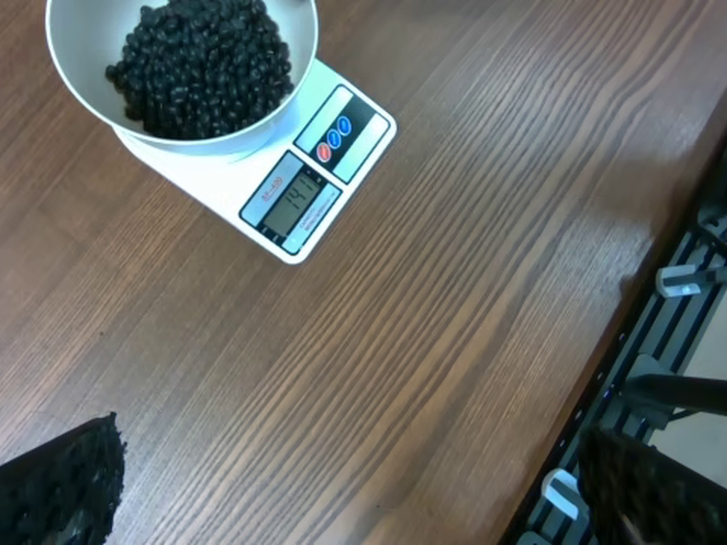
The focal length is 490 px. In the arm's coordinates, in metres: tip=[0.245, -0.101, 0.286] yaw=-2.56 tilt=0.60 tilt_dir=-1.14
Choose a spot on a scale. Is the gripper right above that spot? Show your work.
Scale: pixel (277, 191)
Going straight down, the gripper lands at: (319, 367)
Error right in the image ≈ -0.037 m
Error up in the image ≈ 0.137 m
Image right, in the arm's axes = (cos(yaw), sin(yaw)) = (cos(-2.56), sin(-2.56)) = (-0.836, -0.549)
Image up, in the arm's axes = (-sin(yaw), cos(yaw)) = (0.549, -0.836)
Move = error right × image right + error up × image up = -0.037 × (-0.836, -0.549) + 0.137 × (0.549, -0.836) = (0.106, -0.094) m
New position = tip + move = (0.245, -0.101) + (0.106, -0.094) = (0.351, -0.195) m
Length of the move = √(0.106² + (-0.094)²) = 0.142 m
Lined up (within 0.02 m)? 0.142 ≥ 0.02, so no
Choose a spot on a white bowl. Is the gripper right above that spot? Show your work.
White bowl: pixel (90, 23)
Going straight down, the gripper lands at: (319, 367)
Error right in the image ≈ -0.162 m
Error up in the image ≈ 0.232 m
Image right, in the arm's axes = (cos(yaw), sin(yaw)) = (cos(-2.56), sin(-2.56)) = (-0.836, -0.549)
Image up, in the arm's axes = (-sin(yaw), cos(yaw)) = (0.549, -0.836)
Move = error right × image right + error up × image up = -0.162 × (-0.836, -0.549) + 0.232 × (0.549, -0.836) = (0.263, -0.105) m
New position = tip + move = (0.245, -0.101) + (0.263, -0.105) = (0.508, -0.206) m
Length of the move = √(0.263² + (-0.105)²) = 0.283 m
Lined up (within 0.02 m)? 0.283 ≥ 0.02, so no
